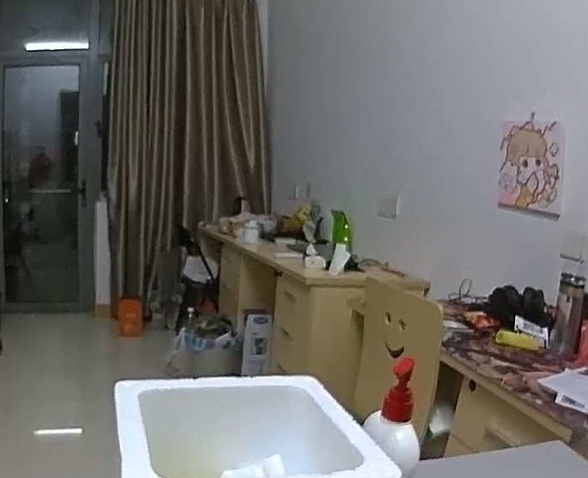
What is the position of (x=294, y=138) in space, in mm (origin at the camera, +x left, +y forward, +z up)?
(-28, 3567, 686)

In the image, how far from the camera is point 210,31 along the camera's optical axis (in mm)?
3765

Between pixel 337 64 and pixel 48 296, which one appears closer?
pixel 337 64

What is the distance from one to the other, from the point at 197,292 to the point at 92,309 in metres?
1.056

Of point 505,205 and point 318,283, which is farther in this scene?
point 318,283

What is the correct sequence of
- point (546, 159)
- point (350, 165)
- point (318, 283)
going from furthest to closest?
point (350, 165) > point (318, 283) > point (546, 159)

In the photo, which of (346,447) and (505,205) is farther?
(505,205)

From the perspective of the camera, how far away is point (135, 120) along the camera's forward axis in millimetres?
3620

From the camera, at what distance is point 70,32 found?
3539mm

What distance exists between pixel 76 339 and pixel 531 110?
2.916m

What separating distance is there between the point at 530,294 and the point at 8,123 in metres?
3.550

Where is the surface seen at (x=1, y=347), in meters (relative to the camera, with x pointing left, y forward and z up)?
(1.776, 2.783, -0.624)

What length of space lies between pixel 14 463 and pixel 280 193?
262.4cm

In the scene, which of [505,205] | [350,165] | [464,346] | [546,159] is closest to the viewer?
[464,346]

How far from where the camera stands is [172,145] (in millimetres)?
3734

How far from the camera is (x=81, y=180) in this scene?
367.5 cm

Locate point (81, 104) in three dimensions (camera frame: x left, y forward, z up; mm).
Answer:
(1514, 3625, 1073)

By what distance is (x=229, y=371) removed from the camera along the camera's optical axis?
263.6cm

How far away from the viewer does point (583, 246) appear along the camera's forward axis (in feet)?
4.751

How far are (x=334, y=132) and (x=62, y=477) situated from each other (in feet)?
7.593

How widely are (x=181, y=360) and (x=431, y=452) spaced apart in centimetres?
173.2

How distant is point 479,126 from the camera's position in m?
1.906

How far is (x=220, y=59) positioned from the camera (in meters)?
3.816
